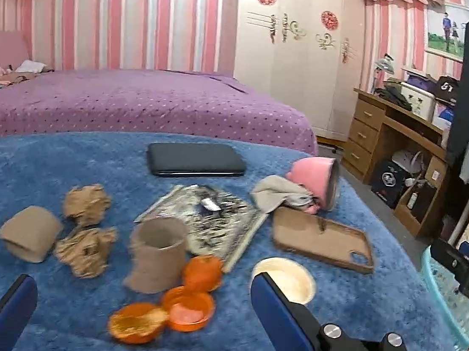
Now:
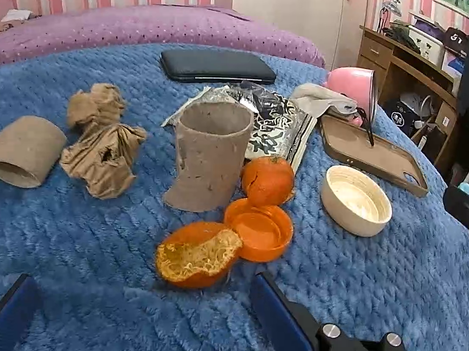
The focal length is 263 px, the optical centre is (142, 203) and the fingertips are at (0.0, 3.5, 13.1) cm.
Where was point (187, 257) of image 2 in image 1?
[128, 324]
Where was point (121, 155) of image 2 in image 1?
[98, 251]
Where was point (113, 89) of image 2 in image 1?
[100, 191]
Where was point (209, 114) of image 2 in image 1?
[160, 227]
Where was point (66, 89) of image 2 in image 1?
[65, 176]
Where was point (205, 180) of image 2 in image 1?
[151, 275]
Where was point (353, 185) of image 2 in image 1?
[284, 273]
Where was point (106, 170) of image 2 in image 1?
[86, 261]
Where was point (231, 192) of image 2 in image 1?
[173, 282]
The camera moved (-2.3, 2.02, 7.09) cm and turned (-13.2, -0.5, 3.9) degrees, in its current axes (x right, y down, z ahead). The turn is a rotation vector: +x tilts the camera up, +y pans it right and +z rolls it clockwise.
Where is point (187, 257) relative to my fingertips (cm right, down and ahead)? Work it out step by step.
In image 1: (128, 324)
Lens distortion: significant, but it mostly cancels in the depth
Without the rotation = (128, 324) rotated by (13.2, 0.5, -3.9) degrees = (137, 257)
Parallax in x = 137 - 187 = -50 px
Pixels from centre = 137 - 142 = -5 px
Depth = (focal length * move right - pixels from centre * move ahead) / parallax = (263 * (-2.3) - (-5) * 7.09) / (-50) = (-604.9 - (-35.45)) / (-50) = -569.45 / (-50) = 11.4 cm
Right of the camera = (x - centre x) * depth / focal length = (187 - 142) * 11.4 / 263 = 2.0 cm
Down from the camera = (y - centre y) * depth / focal length = (257 - 203) * 11.4 / 263 = 2.3 cm
From the fingertips = (right, down, depth) - fingertips = (2.0, 2.3, 11.4) - (0.0, 3.5, 13.1) = (2.0, -1.2, -1.7) cm
Would the fingertips close on that exact spot? maybe
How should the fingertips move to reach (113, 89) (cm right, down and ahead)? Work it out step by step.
In image 1: (100, 191)
Lens distortion: too large to triangulate
Depth by eye ~ 20.3 cm
Right of the camera ~ -2.4 cm
Down from the camera ~ -9.5 cm
From the fingertips = (right, down, depth) - fingertips = (-2.4, -9.5, 20.3) - (0.0, 3.5, 13.1) = (-2.4, -13.0, 7.2) cm
Would the fingertips close on that exact spot? no
